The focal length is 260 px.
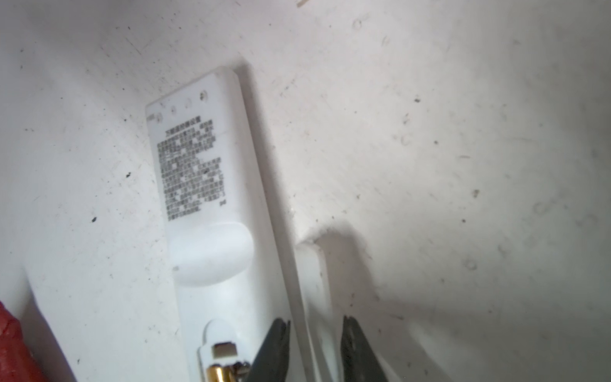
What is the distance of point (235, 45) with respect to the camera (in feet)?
0.409

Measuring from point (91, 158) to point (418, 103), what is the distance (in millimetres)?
179

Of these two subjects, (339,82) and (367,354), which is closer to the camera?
(367,354)

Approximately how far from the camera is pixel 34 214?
174 mm

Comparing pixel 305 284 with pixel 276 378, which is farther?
pixel 305 284

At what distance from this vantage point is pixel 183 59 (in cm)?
13.5

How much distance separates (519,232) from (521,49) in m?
0.060

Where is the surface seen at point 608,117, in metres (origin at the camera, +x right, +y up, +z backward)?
(0.098, 0.022, -0.079)

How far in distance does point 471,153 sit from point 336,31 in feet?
0.232

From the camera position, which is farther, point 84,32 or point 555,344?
point 84,32

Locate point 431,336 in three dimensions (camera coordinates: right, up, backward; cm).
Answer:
(4.8, -5.1, -9.8)

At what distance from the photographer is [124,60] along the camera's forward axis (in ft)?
0.491

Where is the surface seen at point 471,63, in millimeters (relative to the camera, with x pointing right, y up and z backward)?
(61, 44, -91)

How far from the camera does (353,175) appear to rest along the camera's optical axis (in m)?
0.106

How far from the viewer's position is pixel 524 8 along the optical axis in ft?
0.283

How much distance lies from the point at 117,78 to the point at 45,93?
0.211 ft

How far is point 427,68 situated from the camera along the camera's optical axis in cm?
9.6

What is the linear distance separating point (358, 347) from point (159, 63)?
0.513 ft

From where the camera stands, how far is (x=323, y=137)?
110mm

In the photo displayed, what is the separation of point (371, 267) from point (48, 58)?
9.14 inches

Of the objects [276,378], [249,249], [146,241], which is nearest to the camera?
[276,378]

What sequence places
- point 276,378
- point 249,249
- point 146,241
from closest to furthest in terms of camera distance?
point 276,378 → point 249,249 → point 146,241

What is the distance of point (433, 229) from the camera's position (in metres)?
0.096
